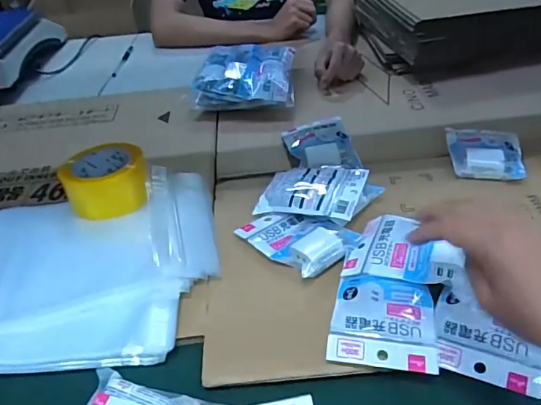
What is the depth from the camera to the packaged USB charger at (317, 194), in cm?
58.9
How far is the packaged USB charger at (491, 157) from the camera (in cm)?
64.3
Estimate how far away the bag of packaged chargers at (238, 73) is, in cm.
83.1
